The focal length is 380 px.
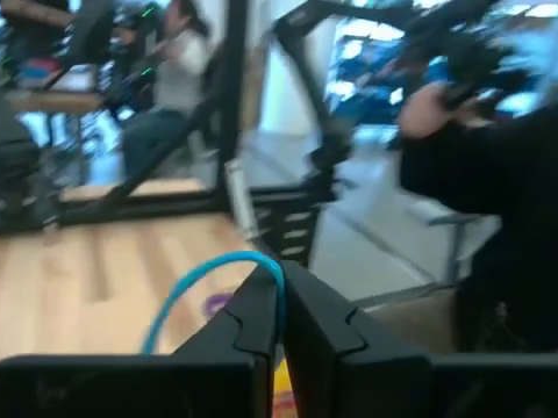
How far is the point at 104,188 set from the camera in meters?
0.747

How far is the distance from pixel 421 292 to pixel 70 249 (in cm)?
188.7

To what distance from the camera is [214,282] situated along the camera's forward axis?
52.9 centimetres

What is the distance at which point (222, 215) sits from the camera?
28.73 inches

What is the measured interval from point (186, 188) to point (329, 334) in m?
0.769

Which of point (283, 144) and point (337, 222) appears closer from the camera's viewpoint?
point (337, 222)

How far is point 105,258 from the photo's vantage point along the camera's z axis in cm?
54.5

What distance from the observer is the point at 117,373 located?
33 mm

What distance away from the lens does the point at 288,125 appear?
4.274 meters

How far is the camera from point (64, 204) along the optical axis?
2.063 feet

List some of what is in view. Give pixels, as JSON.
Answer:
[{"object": "thin blue rubber band", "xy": [190, 276]}]

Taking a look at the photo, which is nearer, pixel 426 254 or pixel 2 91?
pixel 2 91

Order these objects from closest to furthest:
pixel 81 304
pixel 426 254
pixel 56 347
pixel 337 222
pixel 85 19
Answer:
pixel 85 19 < pixel 56 347 < pixel 81 304 < pixel 426 254 < pixel 337 222

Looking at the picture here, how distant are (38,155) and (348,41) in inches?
168.64

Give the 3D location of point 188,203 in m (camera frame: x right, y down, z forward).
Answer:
(-0.176, -0.010, 0.720)

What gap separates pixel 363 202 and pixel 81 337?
2879 mm

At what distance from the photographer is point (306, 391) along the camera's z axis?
7.7 cm

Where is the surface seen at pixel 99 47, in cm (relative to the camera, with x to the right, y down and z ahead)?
(-16.4, -14.8, 33.0)
